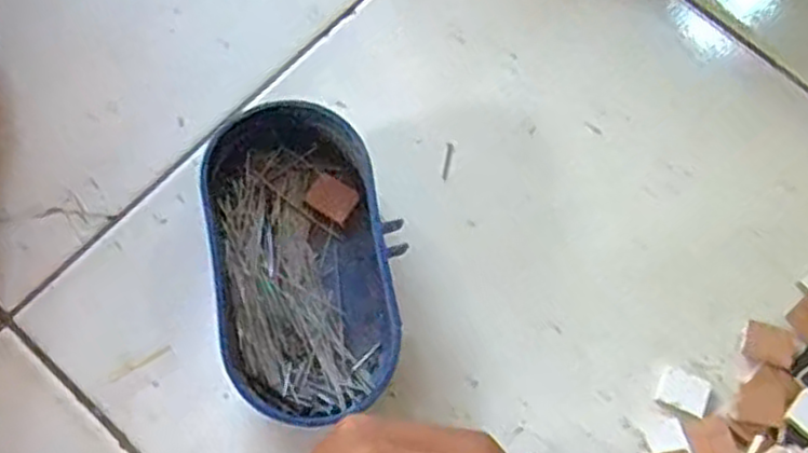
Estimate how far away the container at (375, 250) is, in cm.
39.9
